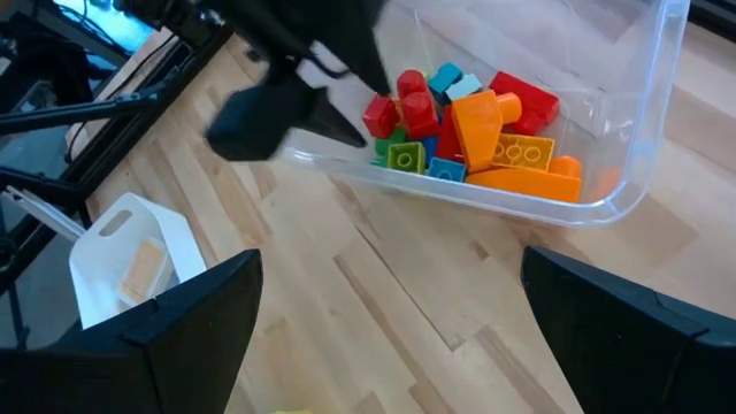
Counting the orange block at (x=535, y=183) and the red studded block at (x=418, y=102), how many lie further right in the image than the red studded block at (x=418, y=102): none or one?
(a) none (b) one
b

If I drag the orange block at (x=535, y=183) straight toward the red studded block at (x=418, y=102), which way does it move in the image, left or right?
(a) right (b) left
b

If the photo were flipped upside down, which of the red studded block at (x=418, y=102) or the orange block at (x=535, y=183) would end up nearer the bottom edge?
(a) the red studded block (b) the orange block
a

